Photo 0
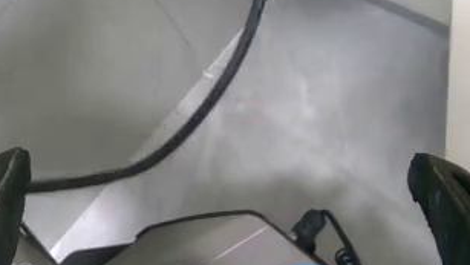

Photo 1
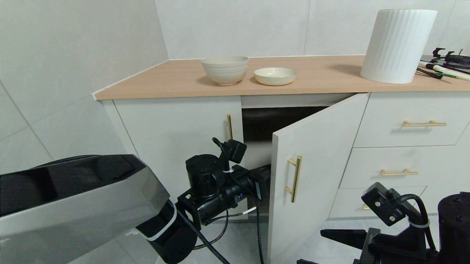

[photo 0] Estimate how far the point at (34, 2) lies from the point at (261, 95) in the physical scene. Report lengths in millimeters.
412
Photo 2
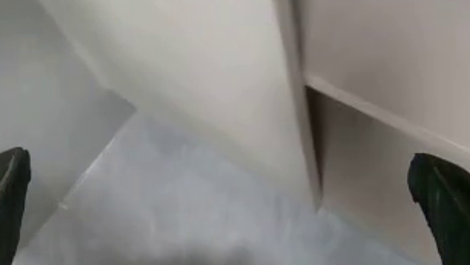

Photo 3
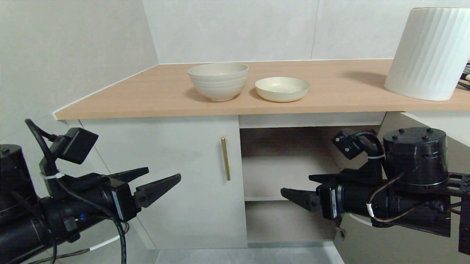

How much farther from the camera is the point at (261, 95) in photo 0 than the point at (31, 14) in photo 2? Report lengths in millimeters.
204
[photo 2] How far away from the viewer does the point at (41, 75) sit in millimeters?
765
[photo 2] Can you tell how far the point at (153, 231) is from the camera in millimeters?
862
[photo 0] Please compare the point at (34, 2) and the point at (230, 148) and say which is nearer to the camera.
point at (34, 2)
